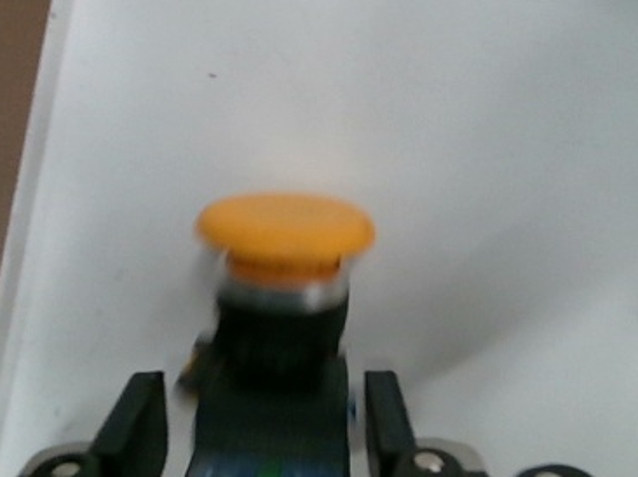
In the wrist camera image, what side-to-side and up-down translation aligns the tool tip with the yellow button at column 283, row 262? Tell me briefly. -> Move 0.2 inches to the right and 1.4 inches up.
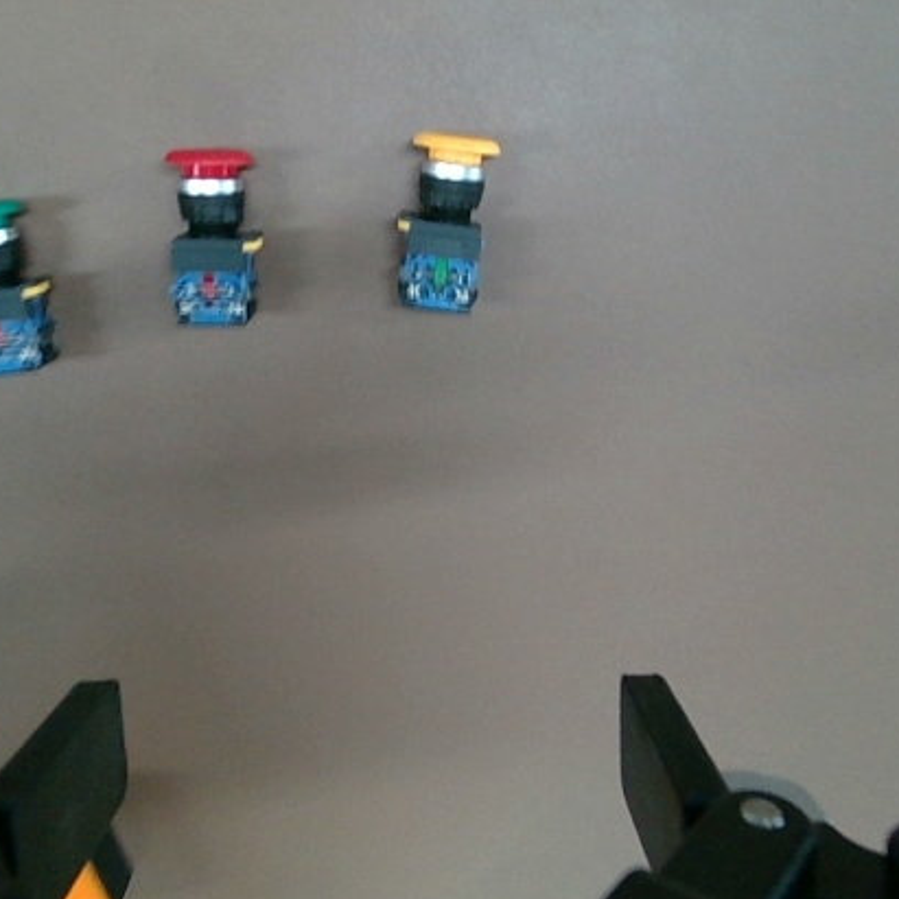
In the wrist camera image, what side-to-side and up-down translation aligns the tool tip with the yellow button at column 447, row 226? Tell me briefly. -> Move 0.9 inches to the right and 4.1 inches up.
